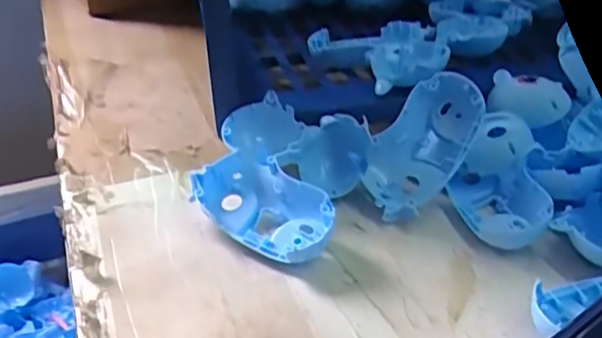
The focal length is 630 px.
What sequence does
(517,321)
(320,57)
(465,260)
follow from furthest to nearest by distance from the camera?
1. (320,57)
2. (465,260)
3. (517,321)

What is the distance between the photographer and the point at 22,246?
3.491ft

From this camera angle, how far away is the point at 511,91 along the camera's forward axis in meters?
0.573

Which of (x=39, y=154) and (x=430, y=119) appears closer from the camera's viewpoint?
(x=430, y=119)

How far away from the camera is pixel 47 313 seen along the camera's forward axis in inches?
39.57

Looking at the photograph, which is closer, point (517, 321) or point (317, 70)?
point (517, 321)

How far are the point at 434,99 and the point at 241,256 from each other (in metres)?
0.207

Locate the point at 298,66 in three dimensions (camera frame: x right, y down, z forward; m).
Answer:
(-0.003, -0.120, 0.733)

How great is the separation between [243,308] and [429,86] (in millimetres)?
240

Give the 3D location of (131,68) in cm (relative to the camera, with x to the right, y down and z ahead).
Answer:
(-21.2, -12.6, 78.1)

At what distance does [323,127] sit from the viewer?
552mm

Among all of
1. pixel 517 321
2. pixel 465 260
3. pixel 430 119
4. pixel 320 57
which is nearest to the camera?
pixel 517 321

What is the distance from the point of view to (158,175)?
56.2 centimetres

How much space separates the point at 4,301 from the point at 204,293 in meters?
0.668

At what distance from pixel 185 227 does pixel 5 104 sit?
0.434m

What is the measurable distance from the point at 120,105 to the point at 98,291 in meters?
0.298

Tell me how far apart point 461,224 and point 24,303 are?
2.499 ft

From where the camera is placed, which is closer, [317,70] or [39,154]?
[317,70]

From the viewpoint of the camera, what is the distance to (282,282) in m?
0.445

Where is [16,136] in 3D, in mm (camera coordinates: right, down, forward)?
(-408, -47, 898)

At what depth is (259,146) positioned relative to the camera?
0.510 metres

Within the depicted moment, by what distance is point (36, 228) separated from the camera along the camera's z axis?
3.502 ft

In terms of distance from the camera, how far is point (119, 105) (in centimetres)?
68.2
